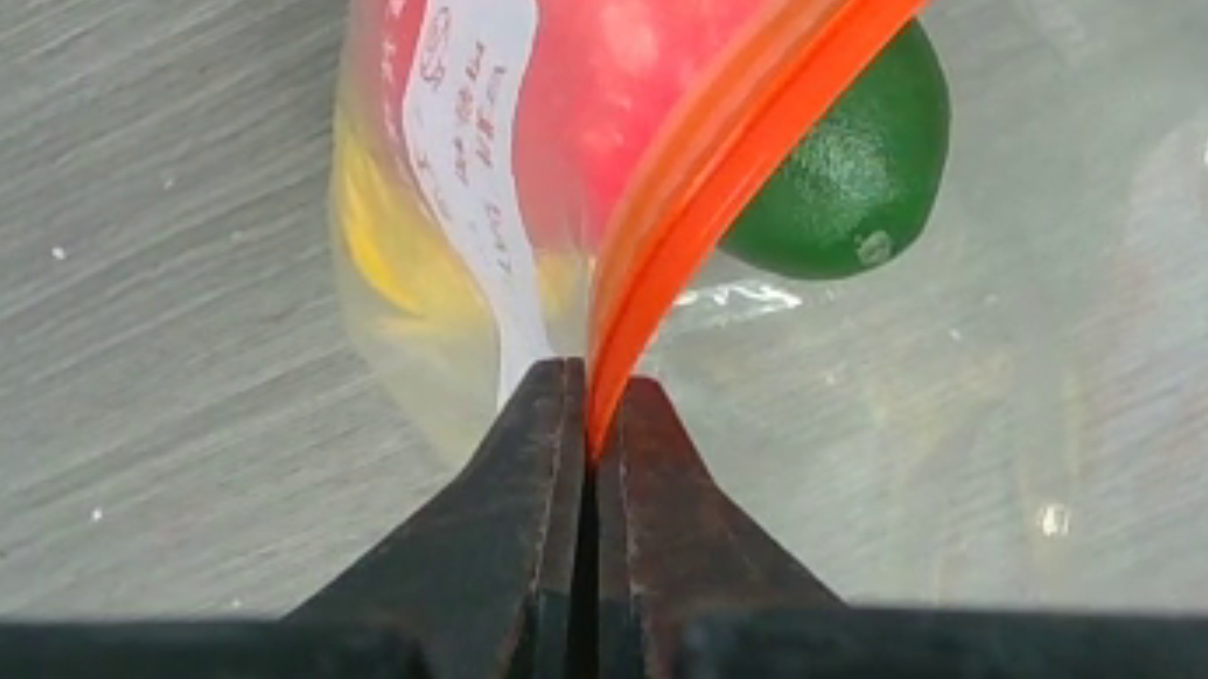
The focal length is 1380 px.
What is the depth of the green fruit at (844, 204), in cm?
28.9
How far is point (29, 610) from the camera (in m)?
0.382
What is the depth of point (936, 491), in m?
0.368
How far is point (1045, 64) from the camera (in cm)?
35.3
